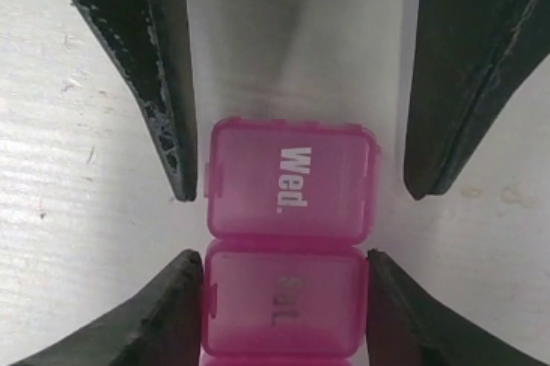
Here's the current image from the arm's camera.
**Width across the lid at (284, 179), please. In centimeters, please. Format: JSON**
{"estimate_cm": 2.6}

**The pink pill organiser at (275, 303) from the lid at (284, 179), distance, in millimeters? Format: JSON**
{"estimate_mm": 30}

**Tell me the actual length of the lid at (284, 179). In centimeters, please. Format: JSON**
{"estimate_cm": 3.9}

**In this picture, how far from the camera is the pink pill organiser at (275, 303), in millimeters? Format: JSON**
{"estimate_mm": 139}

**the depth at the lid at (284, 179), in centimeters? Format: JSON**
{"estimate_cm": 13.4}

